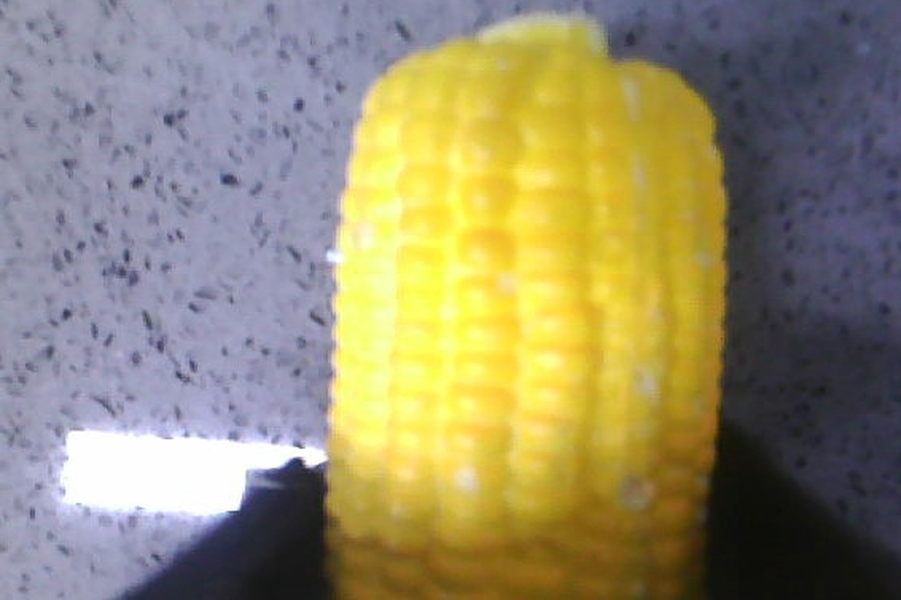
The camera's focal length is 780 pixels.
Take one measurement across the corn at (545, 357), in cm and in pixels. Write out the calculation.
Real size ≈ 4.8 cm
Edge pixels: (336, 349), (721, 365)
Size in pixels = sqrt((721 - 336)^2 + (365 - 349)^2) = 385 px
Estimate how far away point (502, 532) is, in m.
0.087
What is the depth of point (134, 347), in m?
0.138
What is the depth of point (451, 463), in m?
0.088
